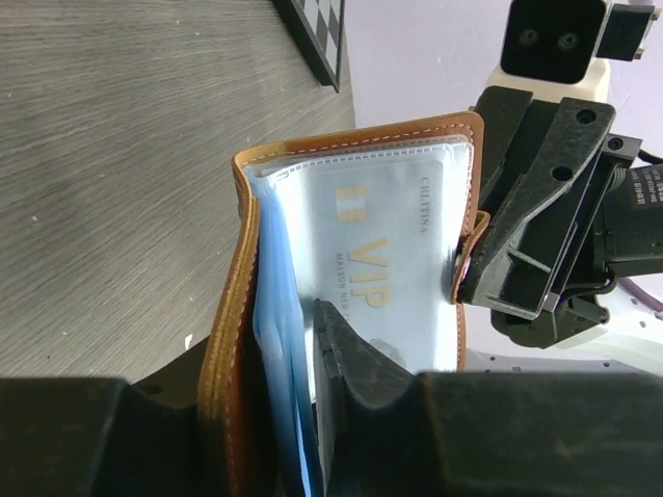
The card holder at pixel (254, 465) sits 74 mm from the gripper's fingertips.
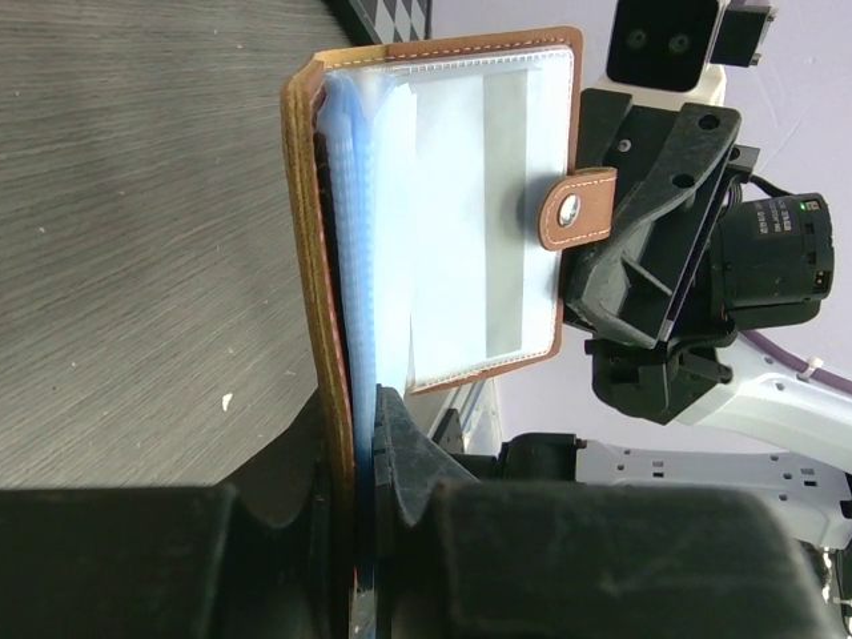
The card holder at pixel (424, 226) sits 48 mm from the gripper's fingertips.
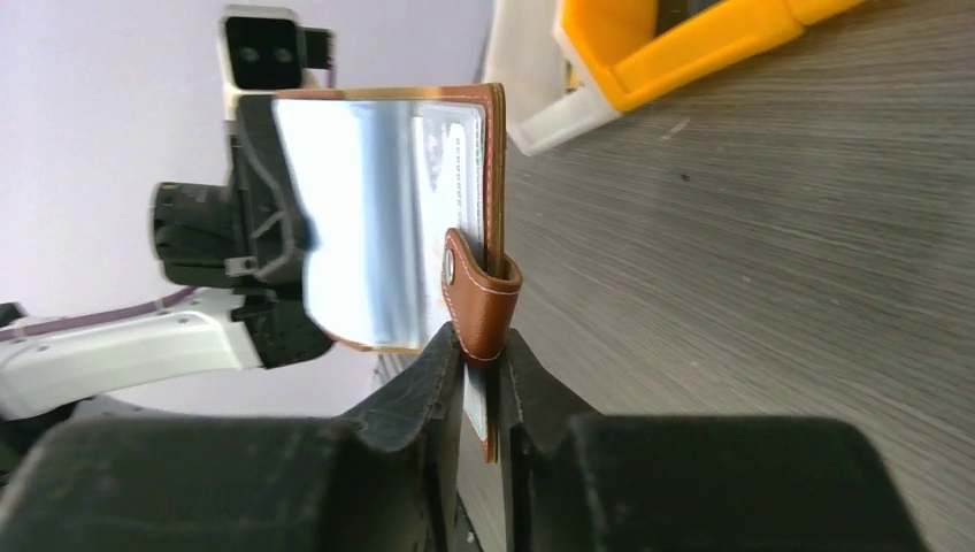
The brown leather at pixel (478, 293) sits 42 mm from the gripper's fingertips.
